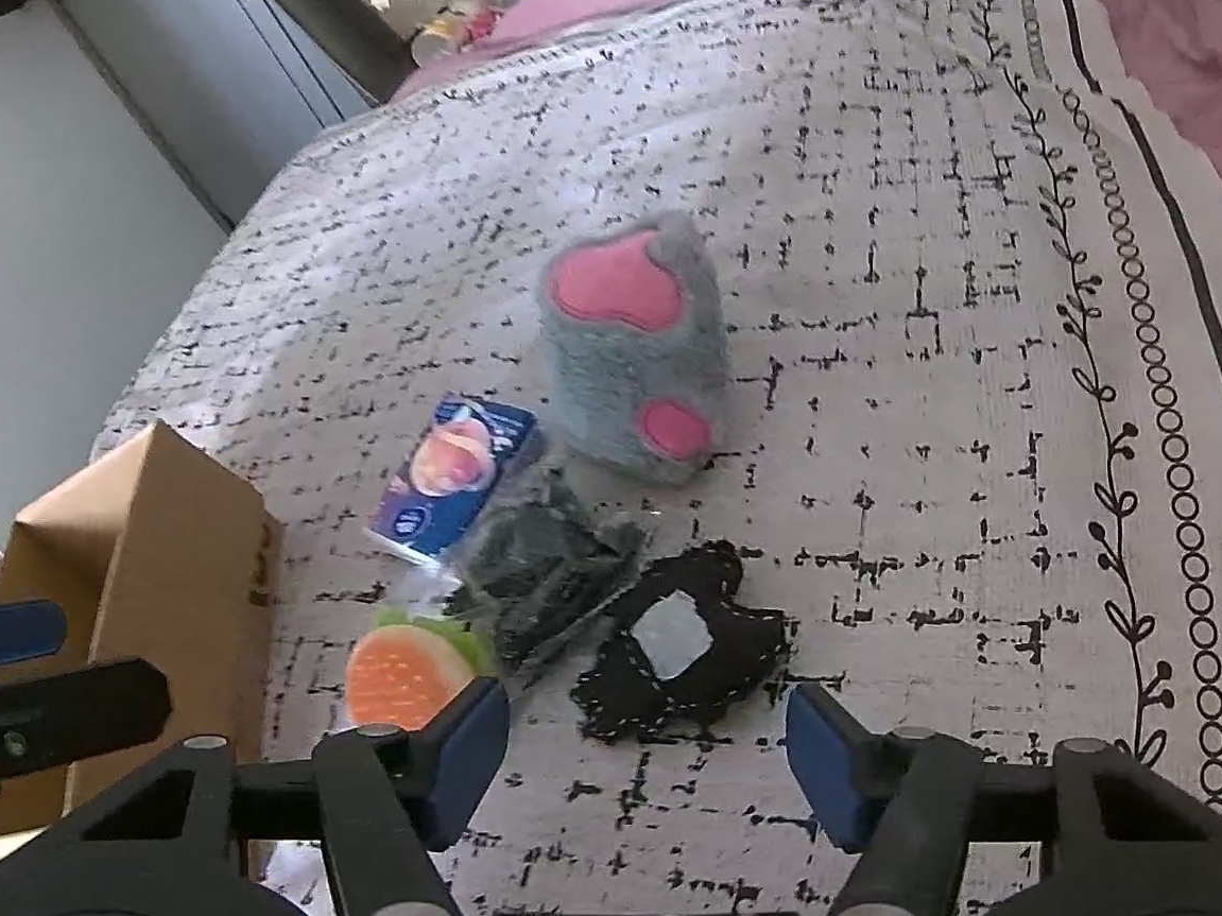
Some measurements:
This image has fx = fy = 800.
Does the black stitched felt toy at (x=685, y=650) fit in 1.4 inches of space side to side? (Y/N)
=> N
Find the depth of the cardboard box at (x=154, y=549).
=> 29.0 centimeters
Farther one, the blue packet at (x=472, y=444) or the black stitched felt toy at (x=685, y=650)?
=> the blue packet
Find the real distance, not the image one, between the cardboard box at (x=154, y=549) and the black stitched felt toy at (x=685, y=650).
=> 22.8 centimeters
